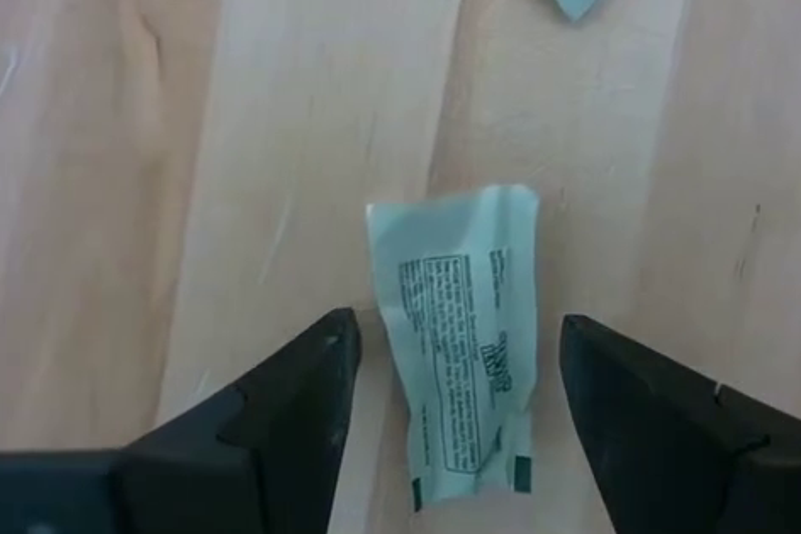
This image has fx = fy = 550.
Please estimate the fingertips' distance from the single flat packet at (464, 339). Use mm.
16 millimeters
